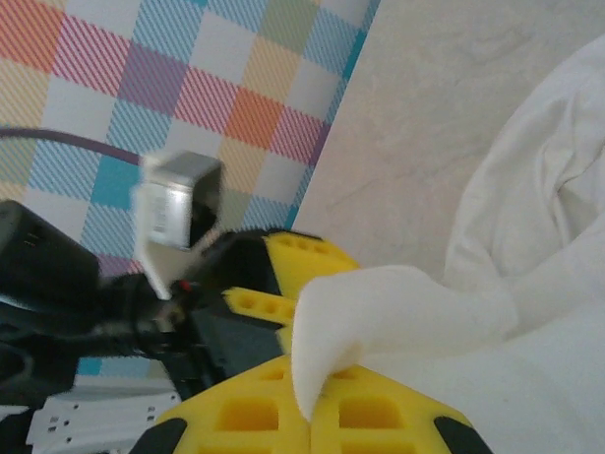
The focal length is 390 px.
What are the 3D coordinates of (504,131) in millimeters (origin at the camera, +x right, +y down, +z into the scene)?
(186, -88, 355)

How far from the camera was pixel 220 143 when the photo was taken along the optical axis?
0.67 metres

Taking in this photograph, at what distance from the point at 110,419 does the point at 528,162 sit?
512mm

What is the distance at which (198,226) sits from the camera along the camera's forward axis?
200mm

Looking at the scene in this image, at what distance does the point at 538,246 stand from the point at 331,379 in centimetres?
30.6

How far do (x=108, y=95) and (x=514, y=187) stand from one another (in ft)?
1.86

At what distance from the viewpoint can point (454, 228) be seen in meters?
0.38

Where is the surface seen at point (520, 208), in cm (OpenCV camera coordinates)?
(19.2, -1.6, 33.8)

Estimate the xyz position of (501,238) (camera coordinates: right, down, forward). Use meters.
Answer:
(0.180, 0.011, 0.348)

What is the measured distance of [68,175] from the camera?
23.66 inches

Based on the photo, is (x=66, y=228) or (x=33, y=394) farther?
(x=66, y=228)

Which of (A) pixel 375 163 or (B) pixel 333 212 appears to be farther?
(B) pixel 333 212

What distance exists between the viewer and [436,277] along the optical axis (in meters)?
0.40

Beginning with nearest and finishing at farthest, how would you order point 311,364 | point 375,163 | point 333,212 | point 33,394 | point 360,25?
point 311,364
point 33,394
point 375,163
point 333,212
point 360,25

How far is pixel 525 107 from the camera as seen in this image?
0.34 m

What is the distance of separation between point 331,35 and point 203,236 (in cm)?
59.3

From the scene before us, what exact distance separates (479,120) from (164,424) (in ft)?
1.38

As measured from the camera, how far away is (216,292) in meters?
0.19

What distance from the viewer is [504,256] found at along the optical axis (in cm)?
34.2

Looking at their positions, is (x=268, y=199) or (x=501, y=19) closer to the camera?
(x=501, y=19)

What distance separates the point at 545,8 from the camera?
363 millimetres

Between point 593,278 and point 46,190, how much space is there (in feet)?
2.26

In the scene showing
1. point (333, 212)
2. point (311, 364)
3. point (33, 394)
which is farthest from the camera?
point (333, 212)
